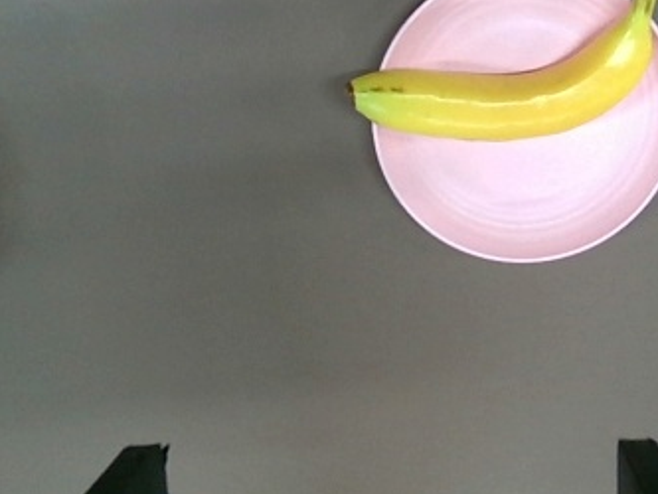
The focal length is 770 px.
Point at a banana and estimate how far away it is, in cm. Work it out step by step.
Location: (516, 93)
Edge pixels: (390, 129), (652, 35)
Size in the image = √((652 − 390)² + (129 − 35)²) = 278 px
Physical size ≈ 16.7 cm
Distance = focal length × physical size ÷ size in the image = 770 × 16.7 ÷ 278 = 46.3 cm
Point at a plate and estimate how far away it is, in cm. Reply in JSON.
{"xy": [528, 206], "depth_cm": 52.1}
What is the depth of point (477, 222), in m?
0.523
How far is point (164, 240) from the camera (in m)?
0.546
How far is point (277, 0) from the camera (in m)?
0.492
